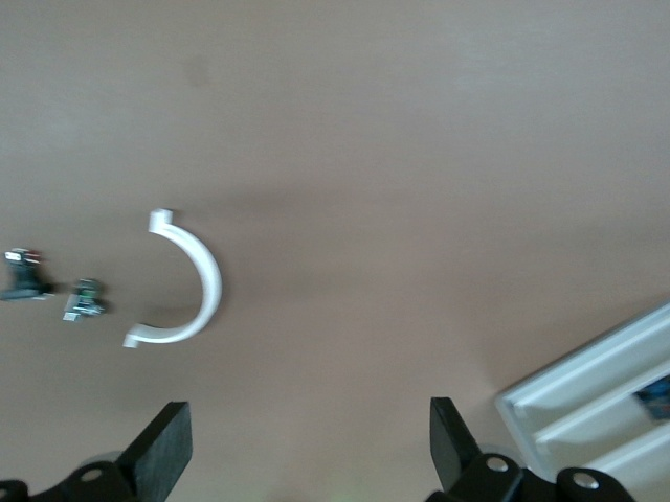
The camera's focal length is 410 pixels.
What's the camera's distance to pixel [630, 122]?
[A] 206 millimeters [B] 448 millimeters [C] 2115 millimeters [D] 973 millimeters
B

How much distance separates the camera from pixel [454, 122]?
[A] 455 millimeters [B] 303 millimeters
A

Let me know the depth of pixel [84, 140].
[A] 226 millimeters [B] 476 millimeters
B

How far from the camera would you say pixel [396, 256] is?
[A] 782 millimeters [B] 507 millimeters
B

